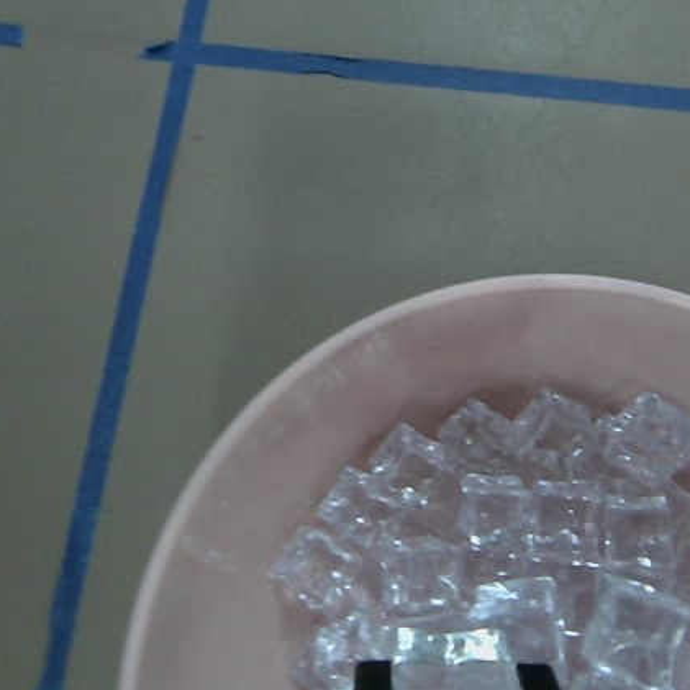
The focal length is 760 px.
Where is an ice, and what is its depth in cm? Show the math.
Location: (495, 500)
Opposite edges: (461, 510), (530, 510)
Size in the image = 530 − 461 = 69 px
True size ≈ 2.1 cm
Depth = focal length × true size ÷ size in the image = 760 × 2.1 ÷ 69 = 23.1 cm
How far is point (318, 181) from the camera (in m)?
0.301
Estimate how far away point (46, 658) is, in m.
0.263
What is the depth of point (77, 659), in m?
0.262
